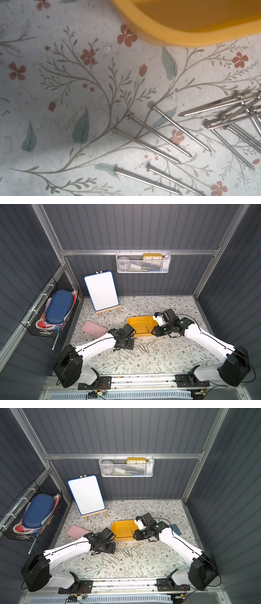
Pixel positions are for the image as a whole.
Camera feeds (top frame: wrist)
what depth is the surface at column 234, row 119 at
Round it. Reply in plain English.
Depth: 6 inches.
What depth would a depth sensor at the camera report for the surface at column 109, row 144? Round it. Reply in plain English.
Its depth is about 6 inches.
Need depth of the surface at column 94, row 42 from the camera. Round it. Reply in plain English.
It's roughly 5 inches from the lens.
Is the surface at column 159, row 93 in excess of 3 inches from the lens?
Yes
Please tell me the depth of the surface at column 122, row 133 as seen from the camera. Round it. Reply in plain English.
6 inches, roughly.
